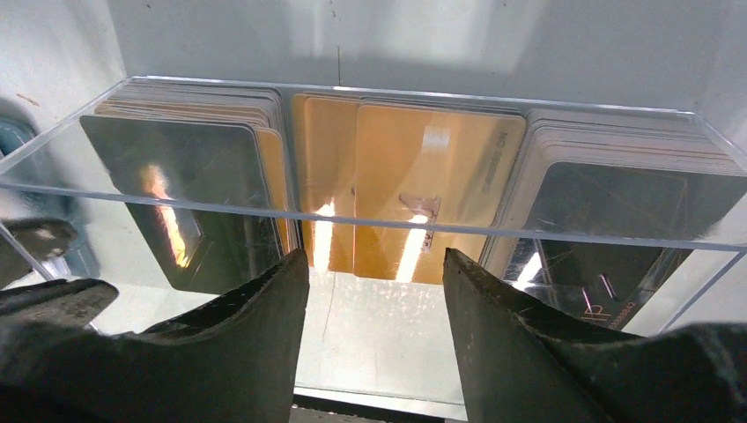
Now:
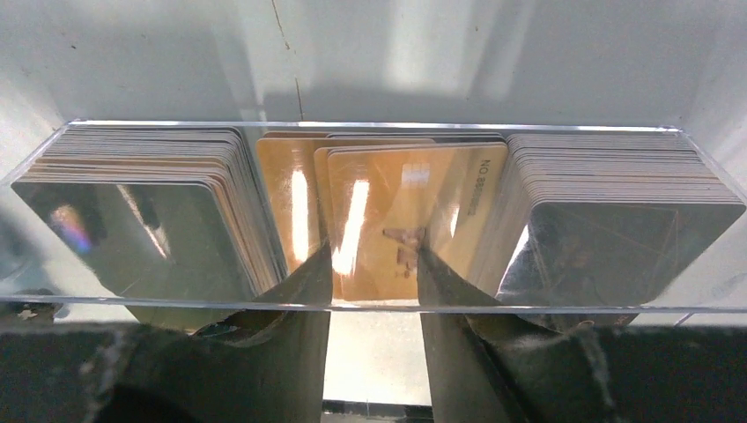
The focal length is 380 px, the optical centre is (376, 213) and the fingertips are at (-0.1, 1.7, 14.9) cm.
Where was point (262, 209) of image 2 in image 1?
[291, 169]
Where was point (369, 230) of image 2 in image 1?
[386, 193]
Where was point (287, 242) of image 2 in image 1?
[309, 203]
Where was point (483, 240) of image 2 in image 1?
[499, 212]
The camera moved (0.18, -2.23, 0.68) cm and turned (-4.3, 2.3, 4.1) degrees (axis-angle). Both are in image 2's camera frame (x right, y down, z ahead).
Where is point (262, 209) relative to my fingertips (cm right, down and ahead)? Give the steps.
Match in image 1: (291, 169)
Lens distortion: small
With the camera's turn undone = (291, 169) rotated by (4.3, -2.3, -4.1) degrees = (270, 146)
Shift in y = 146 - 209 = -63 px
Pixels from centre = 146 - 213 = -67 px
Depth = (focal length × move down - pixels from centre × move ahead) / shift = (380 × (-2.23) - (-67) × 0.68) / (-63) = (-847.4 - (-45.56)) / (-63) = -801.84 / (-63) = 12.7 cm
Right of the camera = (x - centre x) × depth / focal length = (262 - 376) × 12.7 / 380 = -3.8 cm
Down from the camera = (y - centre y) × depth / focal length = (209 - 213) × 12.7 / 380 = -0.1 cm
From the fingertips = (right, down, depth) - fingertips = (-3.8, -0.1, 12.7) - (-0.1, 1.7, 14.9) = (-3.7, -1.8, -2.2) cm
Between the fingers? no
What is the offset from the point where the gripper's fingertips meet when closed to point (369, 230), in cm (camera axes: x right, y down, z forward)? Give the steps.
Match in image 1: (386, 193)
Lens distortion: small
With the camera's turn undone = (386, 193) rotated by (4.3, -2.3, -4.1) degrees = (368, 164)
Shift in y = 164 - 230 = -66 px
Pixels from centre = 164 - 213 = -49 px
Depth = (focal length × move down - pixels from centre × move ahead) / shift = (380 × (-2.23) - (-49) × 0.68) / (-66) = (-847.4 - (-33.32)) / (-66) = -814.08 / (-66) = 12.3 cm
Right of the camera = (x - centre x) × depth / focal length = (369 - 376) × 12.3 / 380 = -0.2 cm
Down from the camera = (y - centre y) × depth / focal length = (230 - 213) × 12.3 / 380 = 0.6 cm
From the fingertips = (right, down, depth) - fingertips = (-0.2, 0.6, 12.3) - (-0.1, 1.7, 14.9) = (-0.1, -1.1, -2.6) cm
Between the fingers? no
